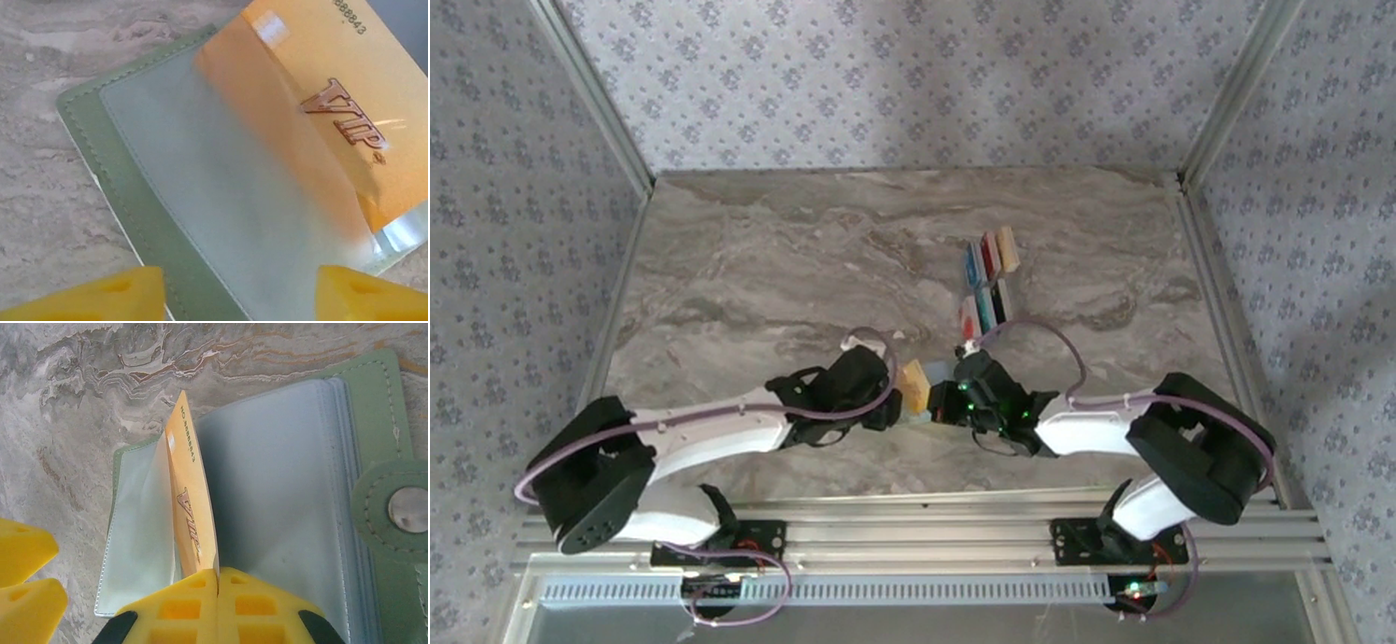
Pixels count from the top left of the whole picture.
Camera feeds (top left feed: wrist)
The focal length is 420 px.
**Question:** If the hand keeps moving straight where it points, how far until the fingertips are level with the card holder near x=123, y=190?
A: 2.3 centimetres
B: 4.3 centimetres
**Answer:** B

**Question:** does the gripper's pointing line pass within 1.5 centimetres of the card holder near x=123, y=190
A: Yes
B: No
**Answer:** B

